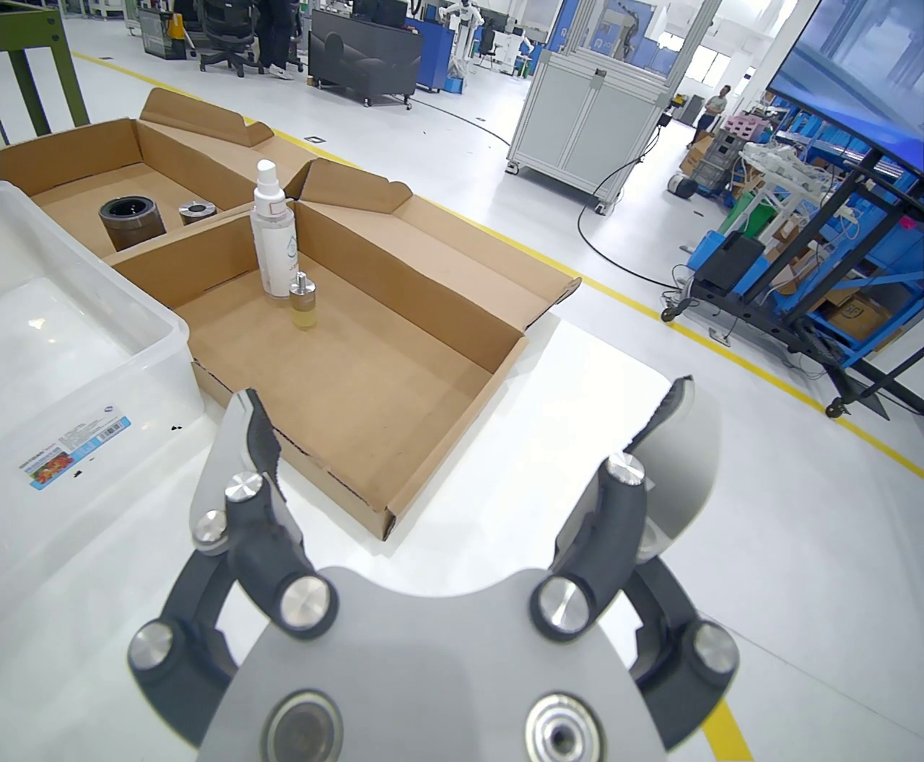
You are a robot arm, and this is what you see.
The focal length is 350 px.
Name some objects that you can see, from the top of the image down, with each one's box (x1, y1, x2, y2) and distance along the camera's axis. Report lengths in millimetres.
- office chair: [196, 0, 263, 78]; 3001 mm
- black rolling stand: [308, 10, 423, 110]; 3064 mm
- office chair: [478, 19, 496, 69]; 6284 mm
- cardboard box: [0, 88, 315, 258]; 452 mm
- cardboard box: [107, 159, 580, 538]; 405 mm
- white spray bottle: [250, 159, 299, 299]; 329 mm
- dark metal cylinder: [99, 196, 166, 250]; 322 mm
- dark metal cylinder: [178, 200, 217, 226]; 381 mm
- small glass bottle: [289, 271, 316, 330]; 343 mm

